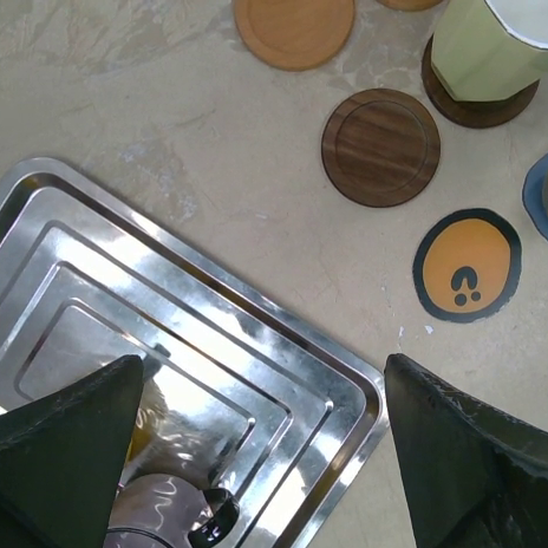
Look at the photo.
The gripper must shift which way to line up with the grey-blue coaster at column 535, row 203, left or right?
right

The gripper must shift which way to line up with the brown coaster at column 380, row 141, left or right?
right

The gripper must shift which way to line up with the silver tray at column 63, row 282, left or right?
left

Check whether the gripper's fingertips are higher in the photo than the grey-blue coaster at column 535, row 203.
no

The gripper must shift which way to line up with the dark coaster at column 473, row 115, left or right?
right

